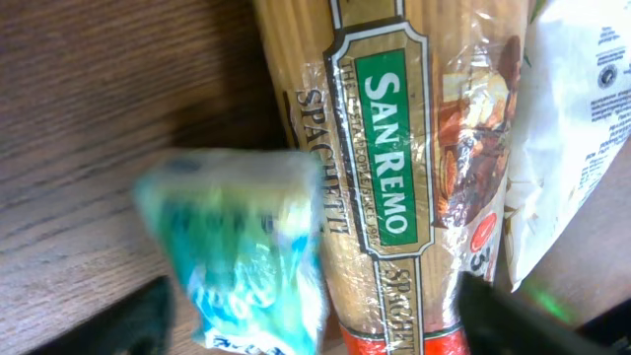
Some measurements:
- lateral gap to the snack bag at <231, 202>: 2.3 cm left.
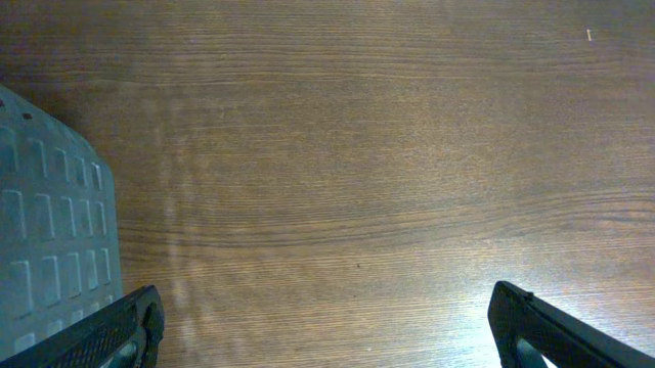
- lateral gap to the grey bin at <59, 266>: 17.4 cm left.
